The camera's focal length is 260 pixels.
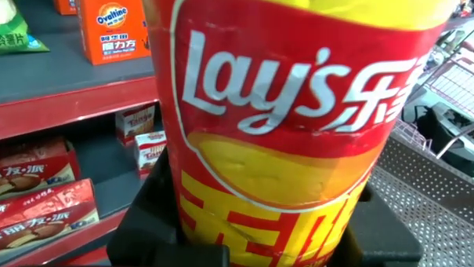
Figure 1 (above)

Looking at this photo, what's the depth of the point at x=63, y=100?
roughly 0.323 m

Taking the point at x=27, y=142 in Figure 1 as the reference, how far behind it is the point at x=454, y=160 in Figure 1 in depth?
roughly 1.142 m

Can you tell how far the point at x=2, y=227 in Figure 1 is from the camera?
roughly 0.479 m

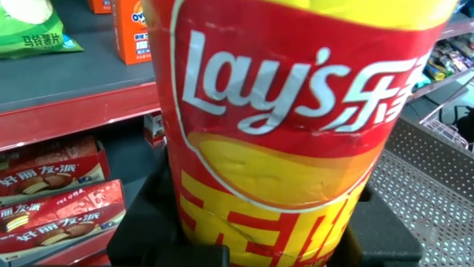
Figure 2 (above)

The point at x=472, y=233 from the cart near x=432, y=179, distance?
roughly 0.108 m

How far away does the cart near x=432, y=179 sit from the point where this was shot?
roughly 0.529 m

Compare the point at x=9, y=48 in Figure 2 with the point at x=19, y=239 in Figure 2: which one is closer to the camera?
the point at x=9, y=48 in Figure 2

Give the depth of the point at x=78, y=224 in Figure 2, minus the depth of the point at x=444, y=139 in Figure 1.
-1.270 m

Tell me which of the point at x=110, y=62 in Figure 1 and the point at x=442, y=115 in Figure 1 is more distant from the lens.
the point at x=442, y=115 in Figure 1

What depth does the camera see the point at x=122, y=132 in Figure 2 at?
roughly 0.803 m

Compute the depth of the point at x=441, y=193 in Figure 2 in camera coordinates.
roughly 0.513 m

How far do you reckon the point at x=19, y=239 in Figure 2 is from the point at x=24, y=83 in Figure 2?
roughly 0.372 m

